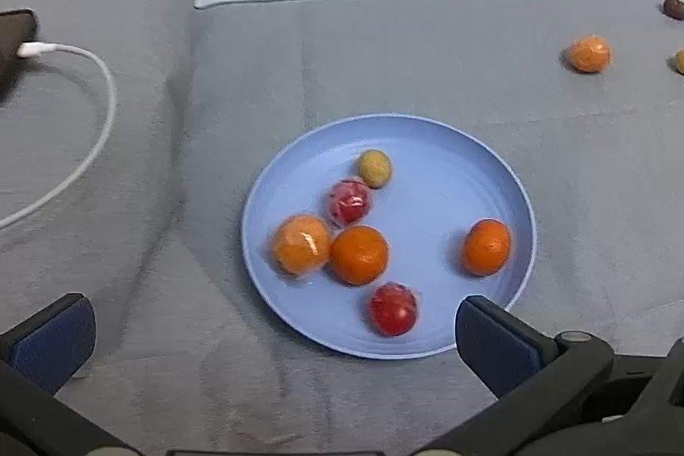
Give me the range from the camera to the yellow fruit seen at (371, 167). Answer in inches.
It's about 15.7 in away.
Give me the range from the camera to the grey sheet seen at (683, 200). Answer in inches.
It's about 14.1 in away.
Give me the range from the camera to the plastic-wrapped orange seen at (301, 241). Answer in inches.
It's about 13.8 in away.
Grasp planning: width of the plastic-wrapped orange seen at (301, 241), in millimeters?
I'd say 37 mm.
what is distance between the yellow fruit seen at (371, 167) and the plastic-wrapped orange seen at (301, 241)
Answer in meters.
0.086 m or so.
